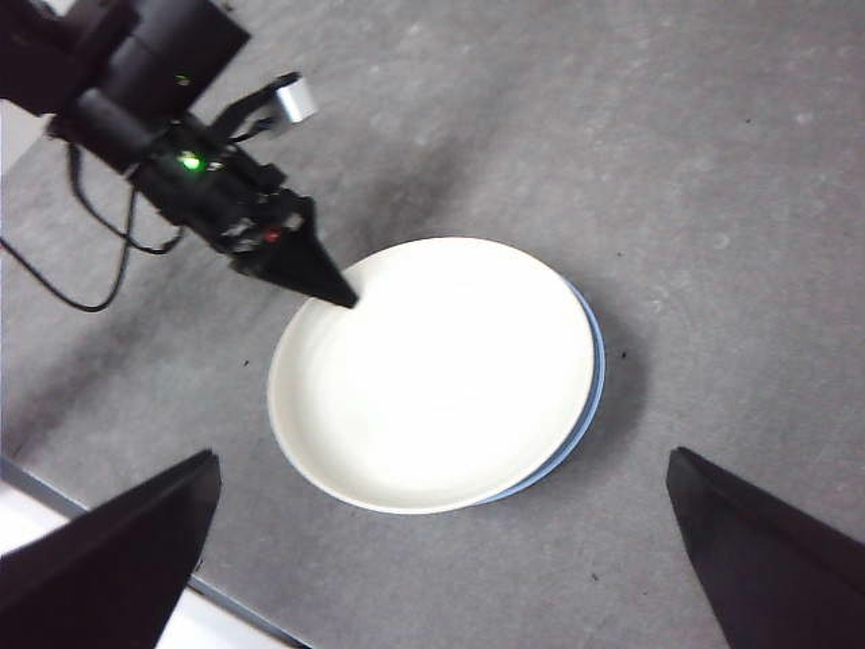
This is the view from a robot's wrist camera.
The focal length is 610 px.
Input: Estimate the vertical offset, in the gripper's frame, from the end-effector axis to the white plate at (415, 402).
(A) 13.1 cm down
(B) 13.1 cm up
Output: A
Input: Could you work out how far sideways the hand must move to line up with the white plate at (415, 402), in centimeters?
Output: 1.9 cm left
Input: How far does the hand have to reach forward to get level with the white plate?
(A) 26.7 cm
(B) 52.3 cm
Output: A
